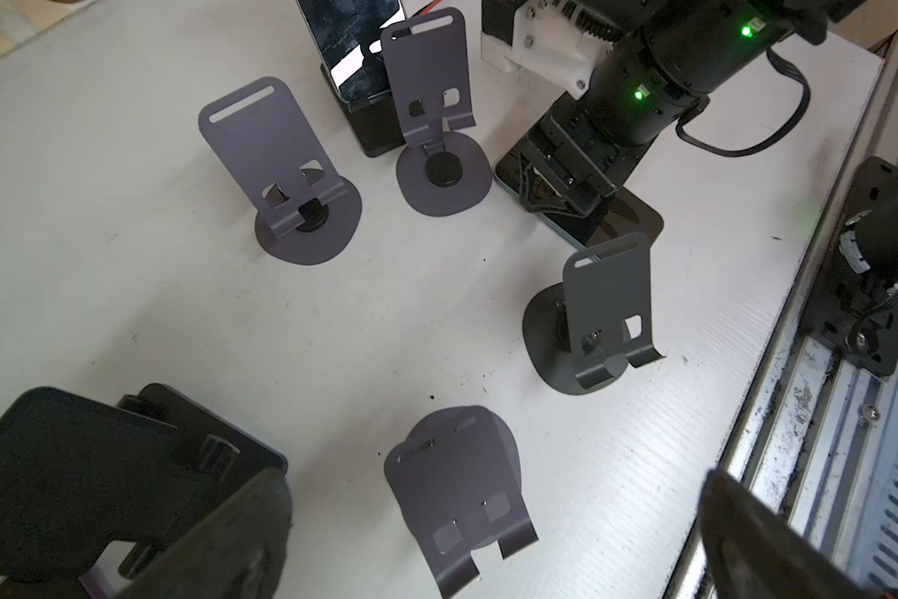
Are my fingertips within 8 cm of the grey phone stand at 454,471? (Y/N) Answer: N
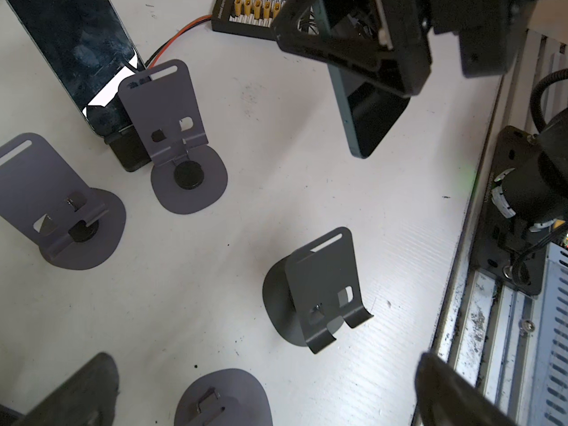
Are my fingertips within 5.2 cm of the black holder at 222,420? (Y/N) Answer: N
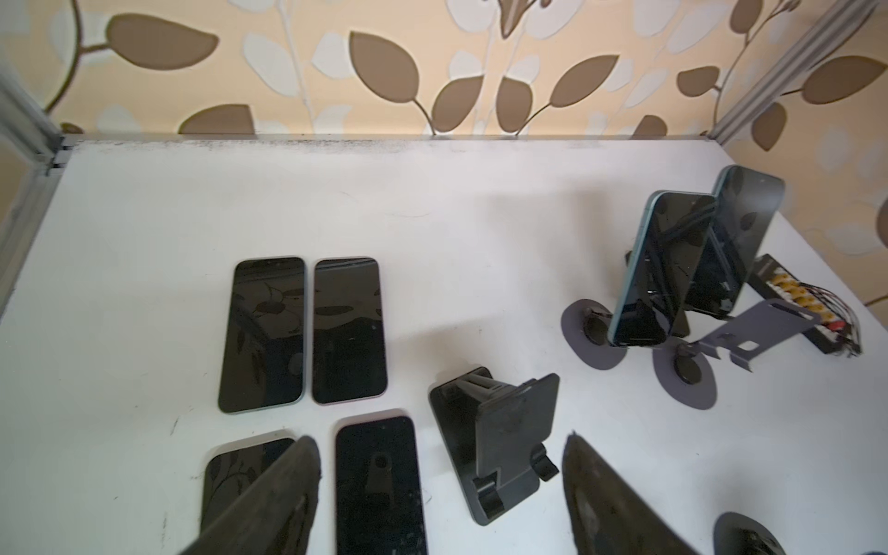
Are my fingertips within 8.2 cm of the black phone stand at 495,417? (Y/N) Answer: N
